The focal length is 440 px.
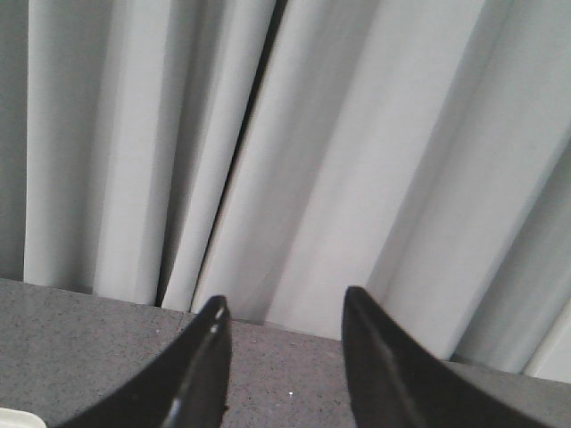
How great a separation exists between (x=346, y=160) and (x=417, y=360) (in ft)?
1.662

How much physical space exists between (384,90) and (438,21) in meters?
0.091

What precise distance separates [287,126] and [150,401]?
0.487m

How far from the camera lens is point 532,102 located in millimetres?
525

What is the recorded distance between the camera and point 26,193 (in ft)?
2.009

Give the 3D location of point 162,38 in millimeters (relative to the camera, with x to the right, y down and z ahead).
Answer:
(-129, -177, 474)

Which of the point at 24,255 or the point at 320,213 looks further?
the point at 24,255

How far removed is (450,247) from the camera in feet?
2.028

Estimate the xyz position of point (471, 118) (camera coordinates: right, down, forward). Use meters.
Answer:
(0.237, -0.107, 0.556)

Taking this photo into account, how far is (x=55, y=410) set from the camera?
1.537ft

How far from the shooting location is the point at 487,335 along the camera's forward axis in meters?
0.697

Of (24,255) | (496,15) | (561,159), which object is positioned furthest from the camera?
(24,255)

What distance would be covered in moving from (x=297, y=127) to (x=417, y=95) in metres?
0.145

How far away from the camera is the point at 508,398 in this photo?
0.648 metres

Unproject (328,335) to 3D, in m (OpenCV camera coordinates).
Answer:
(0.071, 0.204, 0.679)

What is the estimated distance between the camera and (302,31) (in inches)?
18.93

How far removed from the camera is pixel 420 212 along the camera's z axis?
0.610m

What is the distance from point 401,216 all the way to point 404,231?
4.1cm

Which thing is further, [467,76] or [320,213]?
[320,213]

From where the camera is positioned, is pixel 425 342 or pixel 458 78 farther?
pixel 425 342

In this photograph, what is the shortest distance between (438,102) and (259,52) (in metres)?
0.212

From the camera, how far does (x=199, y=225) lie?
1.911 ft

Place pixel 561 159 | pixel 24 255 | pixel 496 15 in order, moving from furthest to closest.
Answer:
pixel 24 255 → pixel 561 159 → pixel 496 15
